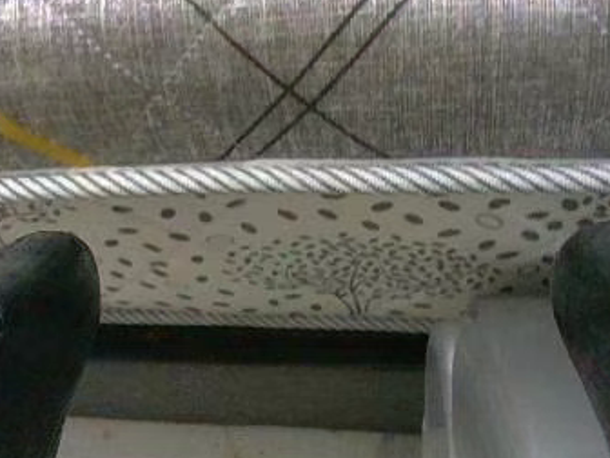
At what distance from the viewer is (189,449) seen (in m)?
0.556

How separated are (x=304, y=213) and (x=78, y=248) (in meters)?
0.155

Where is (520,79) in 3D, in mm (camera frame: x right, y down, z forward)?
(55, -39, 193)

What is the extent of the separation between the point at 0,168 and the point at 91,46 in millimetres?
70

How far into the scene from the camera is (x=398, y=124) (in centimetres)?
20.9

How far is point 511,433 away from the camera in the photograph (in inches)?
8.28

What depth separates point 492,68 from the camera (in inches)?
7.55

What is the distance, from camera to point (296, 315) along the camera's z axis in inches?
13.43

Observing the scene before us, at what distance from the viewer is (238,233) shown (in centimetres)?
26.8

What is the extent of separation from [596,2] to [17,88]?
16.3 cm

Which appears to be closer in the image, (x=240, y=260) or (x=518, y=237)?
(x=518, y=237)

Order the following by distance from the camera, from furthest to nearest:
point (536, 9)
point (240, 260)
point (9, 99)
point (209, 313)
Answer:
point (209, 313)
point (240, 260)
point (9, 99)
point (536, 9)

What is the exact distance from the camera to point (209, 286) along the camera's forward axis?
32.0cm

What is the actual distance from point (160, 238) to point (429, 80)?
0.126m

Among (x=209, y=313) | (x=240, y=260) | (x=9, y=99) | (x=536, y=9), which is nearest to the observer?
(x=536, y=9)

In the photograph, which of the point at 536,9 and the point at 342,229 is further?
the point at 342,229

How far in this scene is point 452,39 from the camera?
7.44 inches

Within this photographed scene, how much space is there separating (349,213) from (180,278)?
99 mm

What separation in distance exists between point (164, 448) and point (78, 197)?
357 mm

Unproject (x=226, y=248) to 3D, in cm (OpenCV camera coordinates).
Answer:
(-3.0, 0.8, 27.9)

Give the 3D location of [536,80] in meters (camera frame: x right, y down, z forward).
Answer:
(0.059, -0.038, 0.192)

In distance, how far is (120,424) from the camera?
1.860ft
